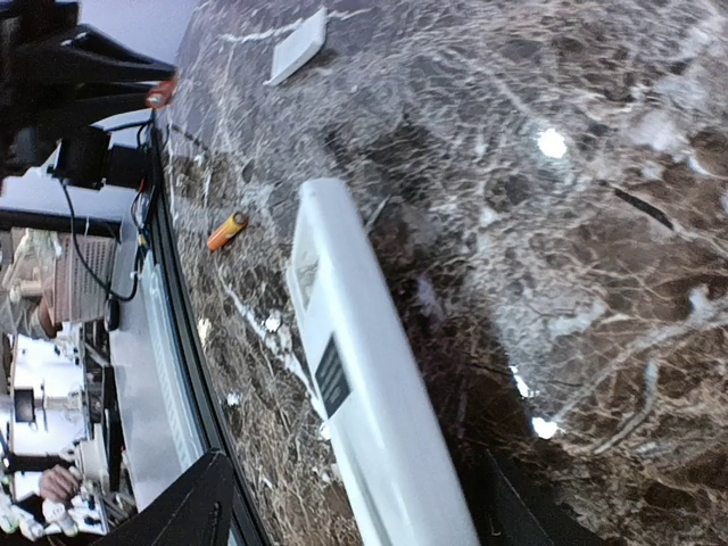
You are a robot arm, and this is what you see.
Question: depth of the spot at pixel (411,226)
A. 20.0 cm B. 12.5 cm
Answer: B

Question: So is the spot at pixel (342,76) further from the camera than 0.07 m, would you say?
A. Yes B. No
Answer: A

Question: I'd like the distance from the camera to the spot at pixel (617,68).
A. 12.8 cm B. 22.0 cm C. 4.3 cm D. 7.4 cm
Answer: D

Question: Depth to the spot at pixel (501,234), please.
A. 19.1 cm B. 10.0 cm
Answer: B

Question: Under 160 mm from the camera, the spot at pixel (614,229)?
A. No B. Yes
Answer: B

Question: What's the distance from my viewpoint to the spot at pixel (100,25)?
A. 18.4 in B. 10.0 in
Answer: A

